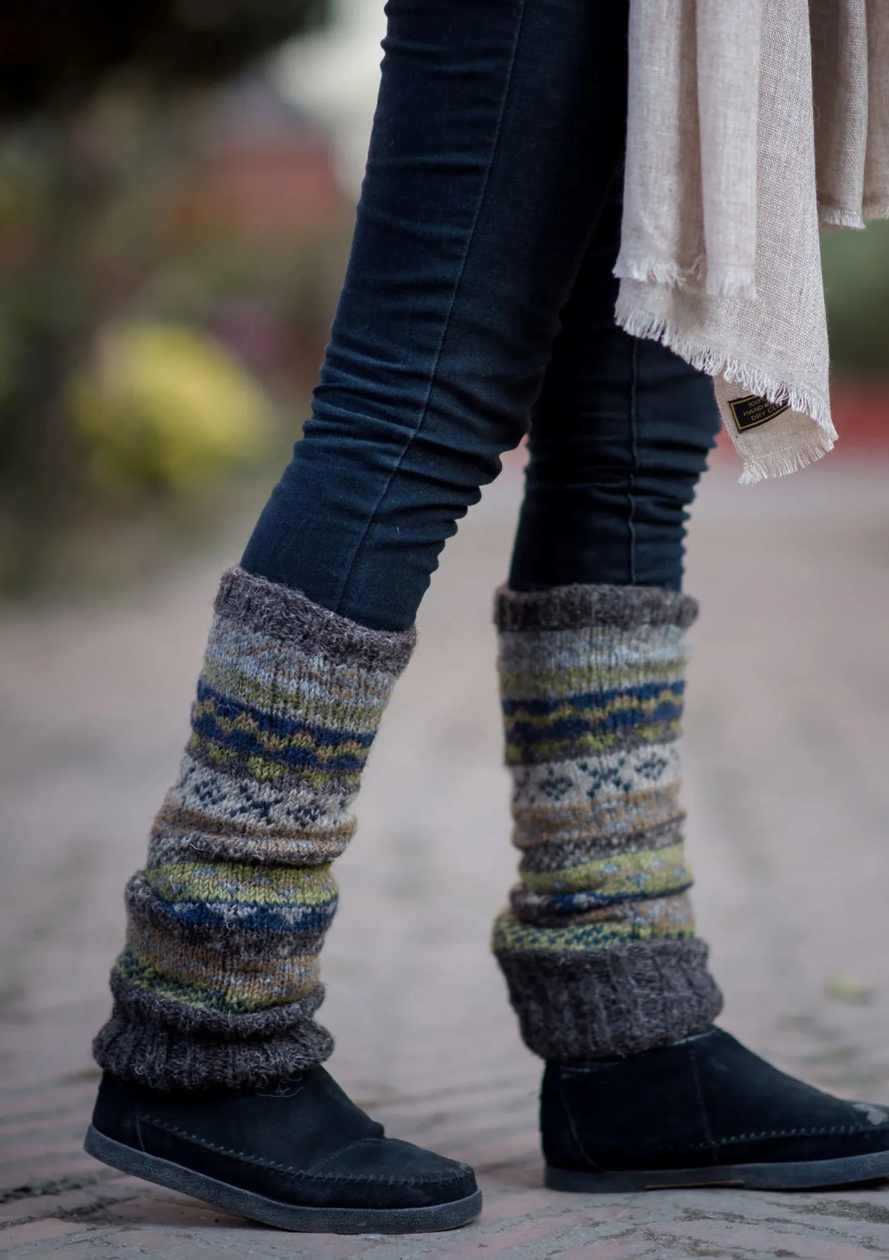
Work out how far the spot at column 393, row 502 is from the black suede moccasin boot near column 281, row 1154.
Roughly 1.4 feet in a straight line.
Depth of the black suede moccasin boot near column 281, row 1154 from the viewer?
Somewhere near 4.2 feet.
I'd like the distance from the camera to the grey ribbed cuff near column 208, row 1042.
Its depth is about 4.2 feet.
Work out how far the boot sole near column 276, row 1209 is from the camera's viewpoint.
Close to 4.2 feet.
